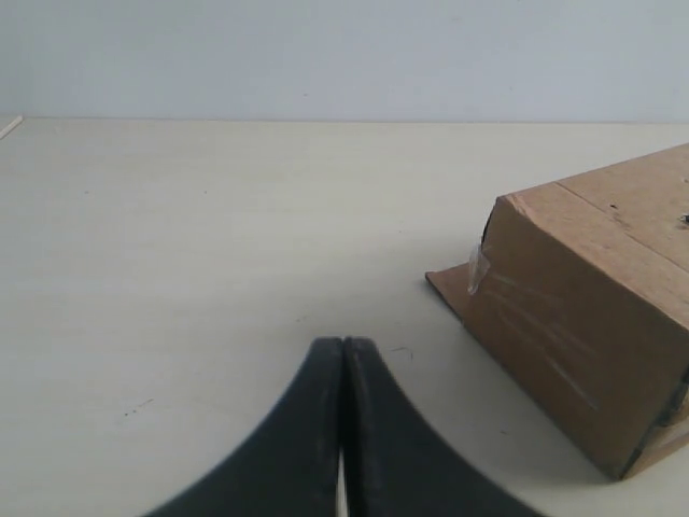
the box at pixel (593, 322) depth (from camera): 27.5cm
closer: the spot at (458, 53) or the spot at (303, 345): The spot at (303, 345)
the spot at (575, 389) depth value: 29.5cm
